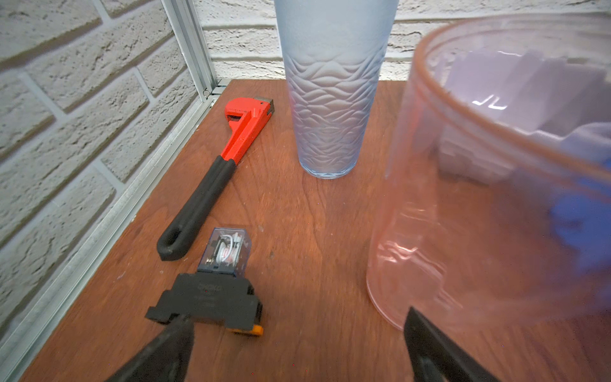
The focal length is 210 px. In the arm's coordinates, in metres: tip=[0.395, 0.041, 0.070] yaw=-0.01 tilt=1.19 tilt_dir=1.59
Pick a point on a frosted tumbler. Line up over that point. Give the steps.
Frosted tumbler: at (334, 33)
Where the gripper would land: (305, 348)
Offset right in the picture ≈ 0.027 m
Offset up in the picture ≈ 0.126 m
Picture right, in the arm's axes = (cos(yaw), sin(yaw)) = (cos(-0.01), sin(-0.01)) = (1.000, -0.010)
Picture up, in the arm's axes = (-sin(yaw), cos(yaw)) = (0.010, 1.000)
Move = offset right × picture right + offset up × picture up = 0.027 × (1.000, -0.010) + 0.126 × (0.010, 1.000) = (0.028, 0.126) m
Target = tip + move = (0.395, 0.041) + (0.028, 0.126) = (0.423, 0.167) m
Distance to move = √(0.028² + 0.126²) = 0.129 m
Lined up before moving (within 0.02 m)? 0.129 ≥ 0.02, so no
